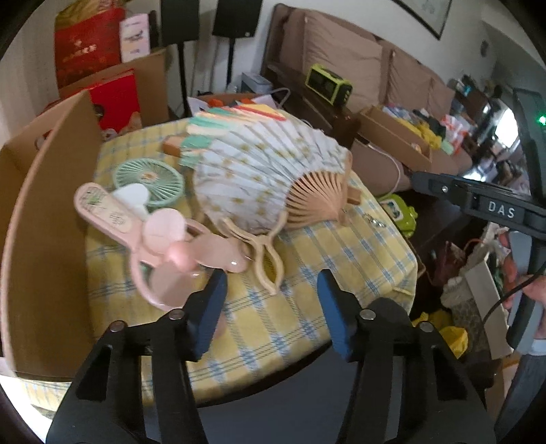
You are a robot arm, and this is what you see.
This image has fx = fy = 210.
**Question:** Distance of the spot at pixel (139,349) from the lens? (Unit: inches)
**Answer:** Around 2.4 inches.

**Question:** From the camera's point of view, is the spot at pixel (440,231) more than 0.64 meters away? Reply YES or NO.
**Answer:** YES.

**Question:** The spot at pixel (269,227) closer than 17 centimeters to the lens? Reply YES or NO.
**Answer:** NO.

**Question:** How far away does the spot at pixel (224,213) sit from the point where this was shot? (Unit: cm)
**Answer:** Around 21.1 centimeters.

